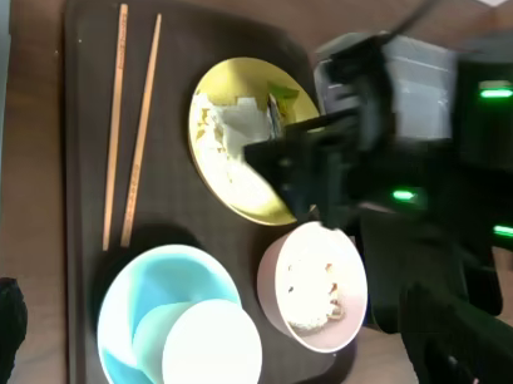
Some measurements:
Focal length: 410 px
1. From the wrist camera, does the light blue bowl at column 174, row 272 show up left or right of the gripper? Format: JSON
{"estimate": "left"}
2. The gripper needs to line up with the yellow plate at column 238, row 77; what side-to-side move does that take, in centimetres? Format: JSON Positive means right.
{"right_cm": 3.3}
3. How far does the hand have to reach forward to get level with the light blue bowl at column 174, row 272, in centimetres? Format: JSON
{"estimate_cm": 19.4}
4. distance camera the yellow plate at column 238, row 77
I need it in centimetres. Format: JSON
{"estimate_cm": 45.5}
